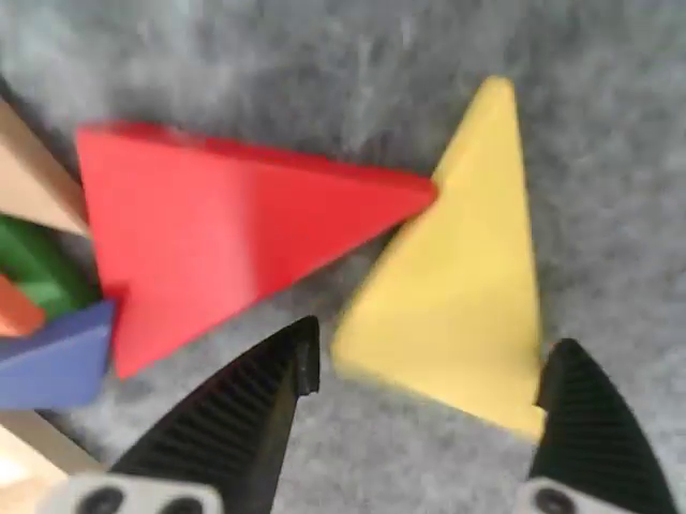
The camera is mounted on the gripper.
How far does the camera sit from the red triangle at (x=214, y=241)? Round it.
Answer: 4 inches
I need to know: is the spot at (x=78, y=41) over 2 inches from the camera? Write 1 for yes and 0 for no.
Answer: 1
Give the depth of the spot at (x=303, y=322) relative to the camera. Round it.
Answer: 5 inches
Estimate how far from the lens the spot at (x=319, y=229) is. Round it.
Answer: 4 inches
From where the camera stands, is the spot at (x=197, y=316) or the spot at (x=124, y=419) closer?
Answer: The spot at (x=197, y=316)
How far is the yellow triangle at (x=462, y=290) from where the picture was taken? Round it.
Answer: 4 inches
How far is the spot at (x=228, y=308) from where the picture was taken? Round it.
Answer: 4 inches
